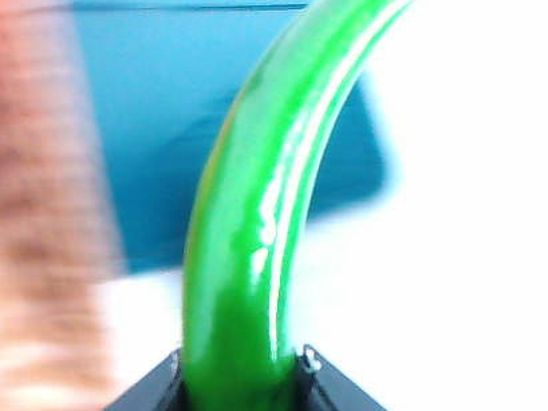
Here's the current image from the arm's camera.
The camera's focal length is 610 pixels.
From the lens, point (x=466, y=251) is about 52 centimeters away.
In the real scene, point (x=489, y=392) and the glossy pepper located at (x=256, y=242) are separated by 44 centimeters, point to point.
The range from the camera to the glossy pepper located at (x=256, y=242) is 12 centimeters.
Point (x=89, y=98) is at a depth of 34 centimeters.
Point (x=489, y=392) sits 49 centimeters from the camera.
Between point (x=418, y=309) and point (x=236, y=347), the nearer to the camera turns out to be point (x=236, y=347).
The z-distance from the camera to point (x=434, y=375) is 46 centimeters.
